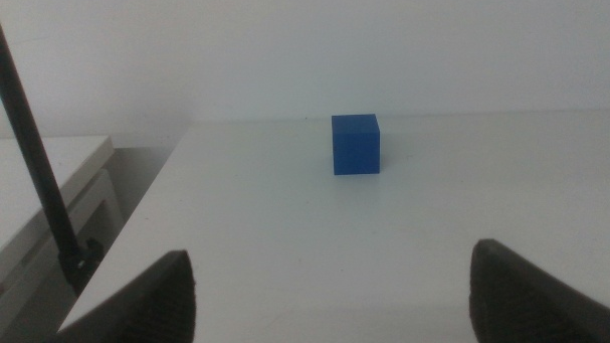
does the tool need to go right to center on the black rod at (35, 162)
no
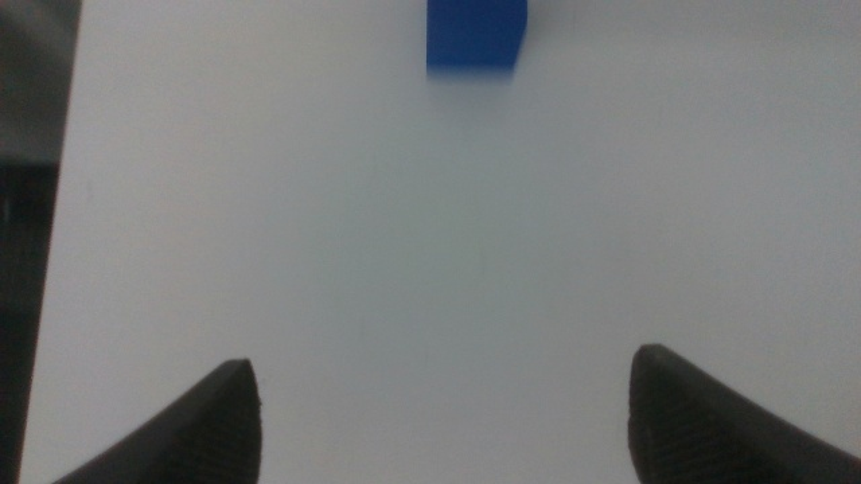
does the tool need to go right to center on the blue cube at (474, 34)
yes
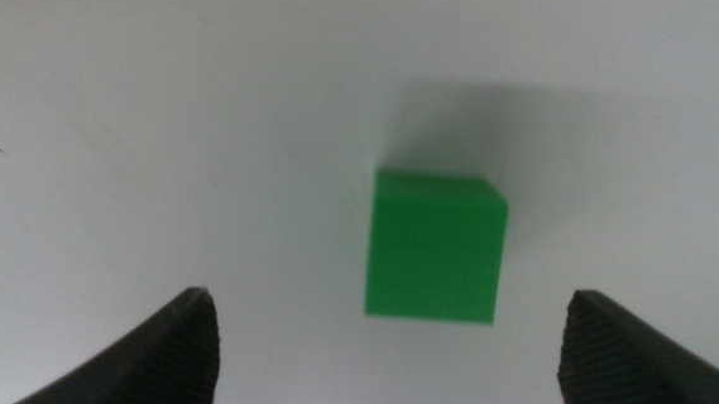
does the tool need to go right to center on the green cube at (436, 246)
yes
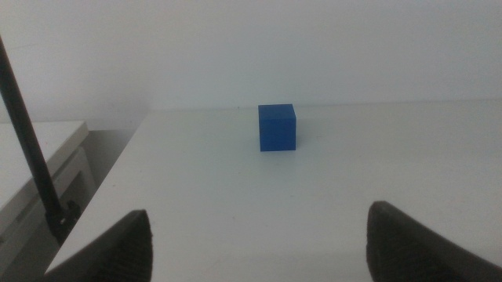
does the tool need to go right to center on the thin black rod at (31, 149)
no
